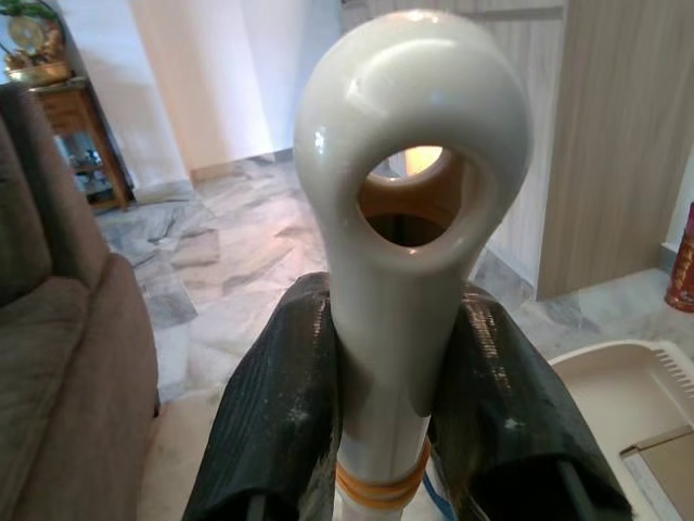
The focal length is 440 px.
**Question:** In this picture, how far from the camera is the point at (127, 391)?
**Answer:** 846 millimeters

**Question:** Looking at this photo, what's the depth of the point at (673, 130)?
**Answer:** 1143 millimeters

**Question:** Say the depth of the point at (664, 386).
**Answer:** 533 millimeters

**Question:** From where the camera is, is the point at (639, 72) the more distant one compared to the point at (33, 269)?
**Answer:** yes

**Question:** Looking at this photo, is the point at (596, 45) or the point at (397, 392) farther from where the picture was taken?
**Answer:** the point at (596, 45)

